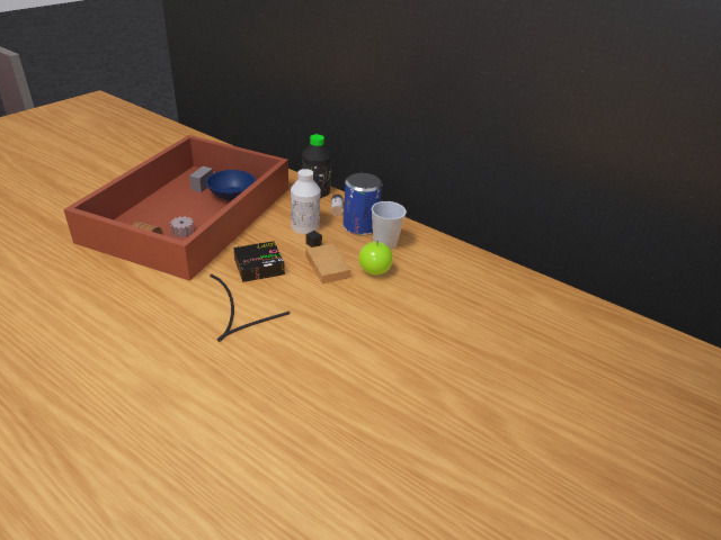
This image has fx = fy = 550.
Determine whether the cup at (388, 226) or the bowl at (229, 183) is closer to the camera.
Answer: The cup
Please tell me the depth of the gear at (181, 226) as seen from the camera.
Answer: 1086 millimeters
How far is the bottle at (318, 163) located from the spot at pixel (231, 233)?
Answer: 255 millimeters
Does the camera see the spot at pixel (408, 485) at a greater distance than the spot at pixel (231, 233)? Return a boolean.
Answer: False
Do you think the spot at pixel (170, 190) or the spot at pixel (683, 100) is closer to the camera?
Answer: The spot at pixel (683, 100)
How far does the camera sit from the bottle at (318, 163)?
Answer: 1205 millimeters
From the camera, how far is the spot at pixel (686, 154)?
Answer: 1087 millimeters
